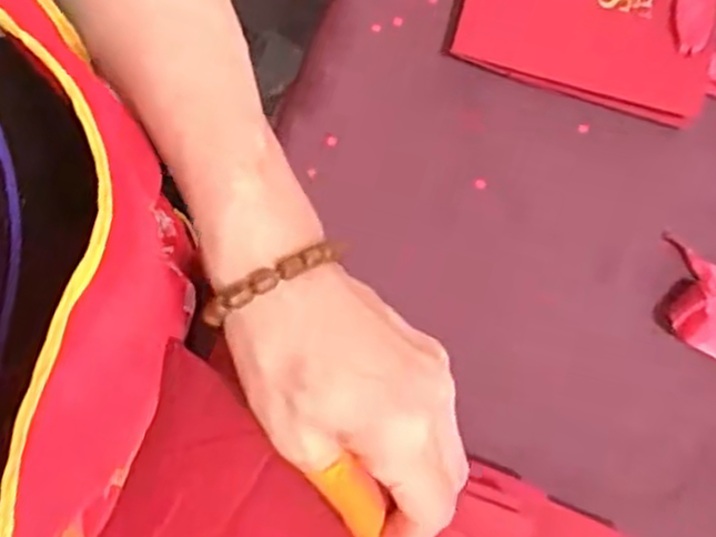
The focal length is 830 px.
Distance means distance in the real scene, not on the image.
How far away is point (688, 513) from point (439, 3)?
0.304m

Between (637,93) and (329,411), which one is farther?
(637,93)

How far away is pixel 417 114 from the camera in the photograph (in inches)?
19.41

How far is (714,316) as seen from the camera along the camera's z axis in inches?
18.54

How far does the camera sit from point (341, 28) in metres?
0.490

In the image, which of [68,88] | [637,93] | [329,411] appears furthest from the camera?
[637,93]

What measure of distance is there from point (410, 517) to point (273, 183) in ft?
0.404

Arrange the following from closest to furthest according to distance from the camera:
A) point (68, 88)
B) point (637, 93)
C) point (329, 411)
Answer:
point (68, 88) < point (329, 411) < point (637, 93)

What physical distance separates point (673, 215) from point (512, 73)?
0.392ft

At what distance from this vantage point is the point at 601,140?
49.2 cm

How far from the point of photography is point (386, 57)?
1.609ft

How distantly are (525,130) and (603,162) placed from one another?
1.85 inches

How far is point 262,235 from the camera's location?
293 mm

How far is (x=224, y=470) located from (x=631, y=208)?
0.276 metres

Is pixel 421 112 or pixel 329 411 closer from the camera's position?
pixel 329 411

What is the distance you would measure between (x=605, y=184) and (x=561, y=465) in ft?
0.515

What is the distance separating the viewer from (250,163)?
0.290 meters

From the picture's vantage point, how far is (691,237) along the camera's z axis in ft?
1.610

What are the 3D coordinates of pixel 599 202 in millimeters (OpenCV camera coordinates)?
(135, -39, 491)

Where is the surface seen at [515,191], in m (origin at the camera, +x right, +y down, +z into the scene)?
(0.089, -0.045, 0.492)

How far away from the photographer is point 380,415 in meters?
0.274

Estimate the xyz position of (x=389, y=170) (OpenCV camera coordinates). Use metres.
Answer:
(0.017, -0.059, 0.497)
